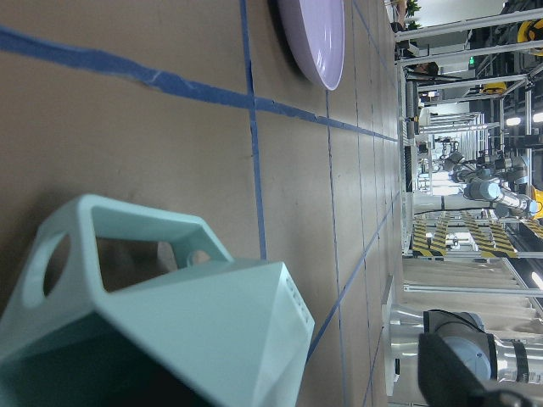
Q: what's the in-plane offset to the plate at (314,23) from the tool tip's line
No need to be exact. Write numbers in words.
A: right by three centimetres and up by twenty-three centimetres
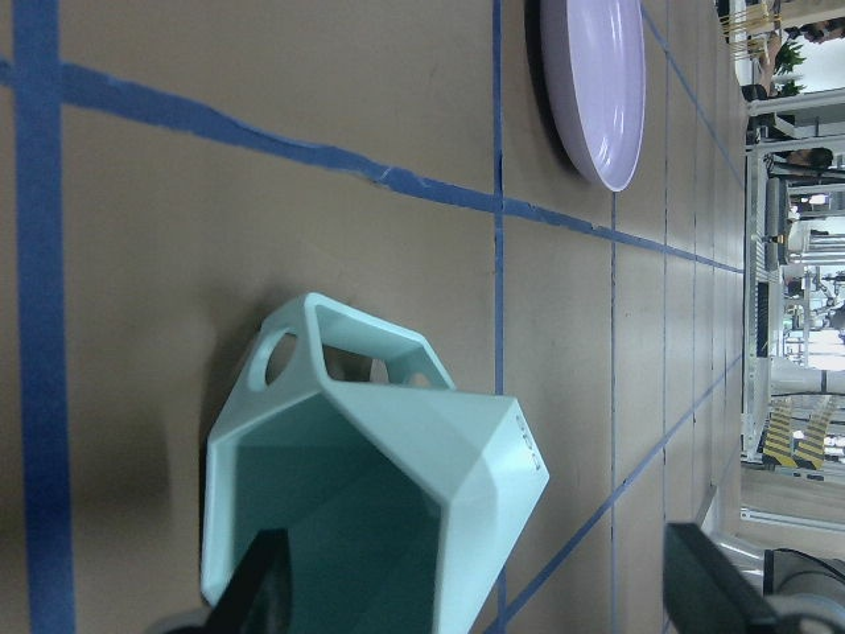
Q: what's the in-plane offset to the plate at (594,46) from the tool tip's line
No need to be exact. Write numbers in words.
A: right by twelve centimetres and up by twenty-three centimetres
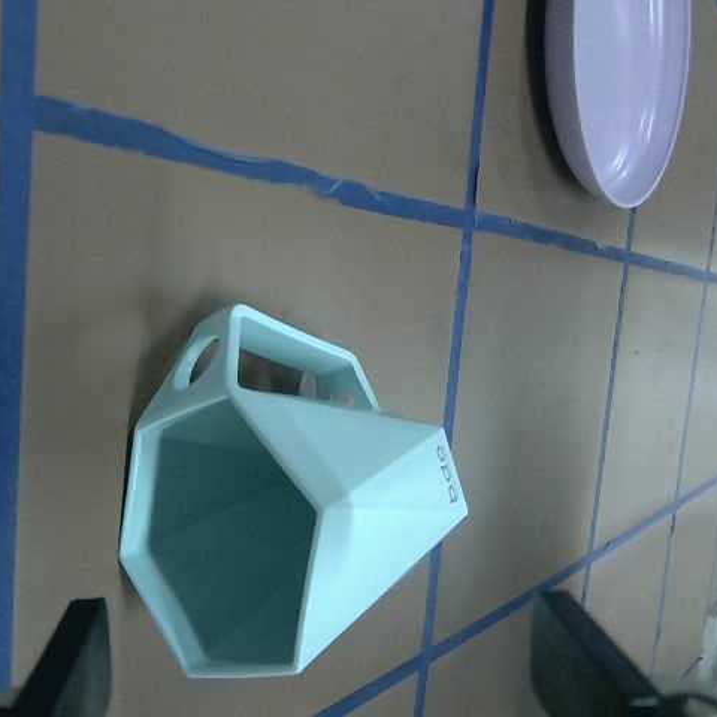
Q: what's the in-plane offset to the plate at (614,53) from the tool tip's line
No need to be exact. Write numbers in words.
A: right by twenty-two centimetres and up by twenty-two centimetres
